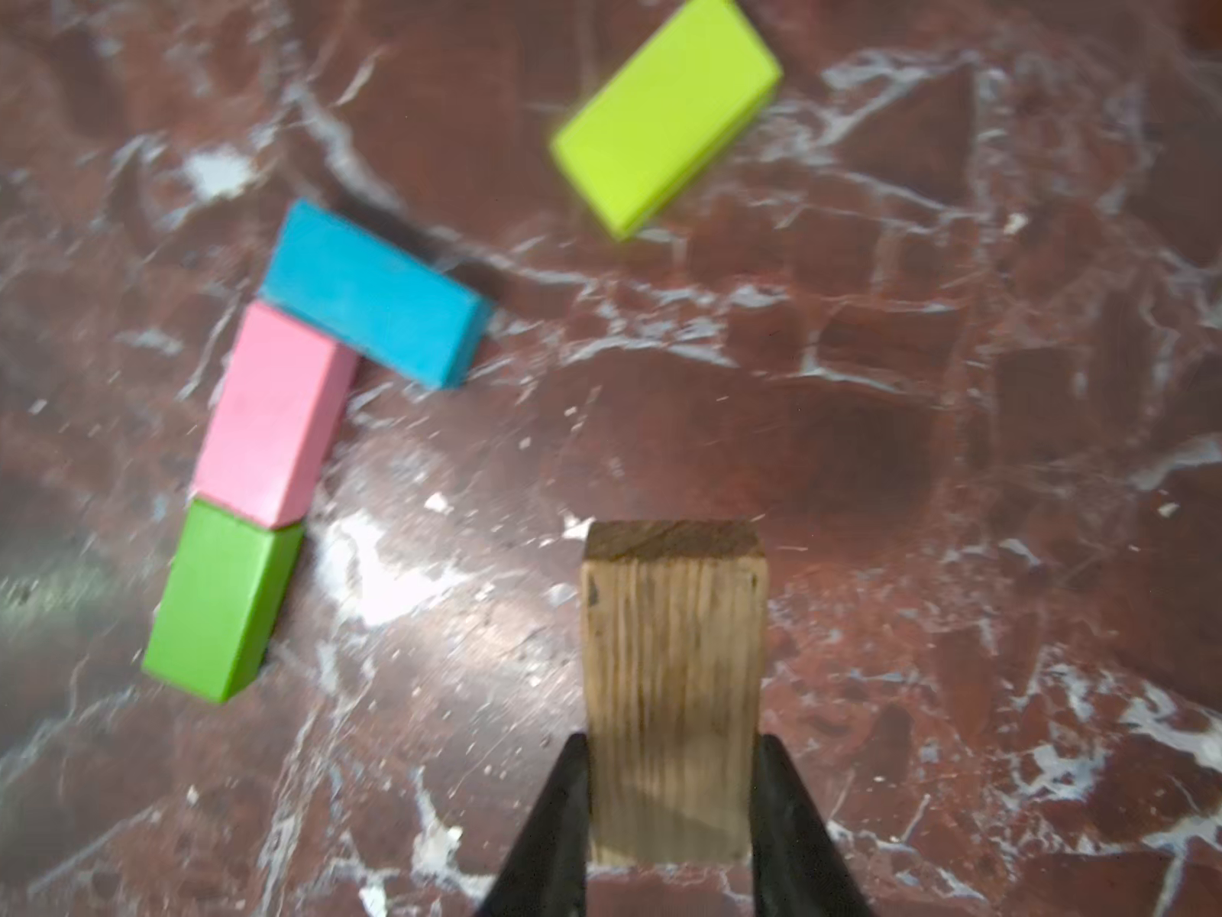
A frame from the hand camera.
how long the pink block located at (291, 371) in real life Answer: Maybe 6.0 cm.
Planning a pinch grasp on the plain wooden block located at (673, 587): how wide is it? Answer: 2.9 cm
how long is the plain wooden block located at (673, 587) actually, not in the image Answer: around 5.8 cm
Along the viewing direction, how far away is the pink block located at (291, 371)? Answer: About 15.7 cm from the camera.
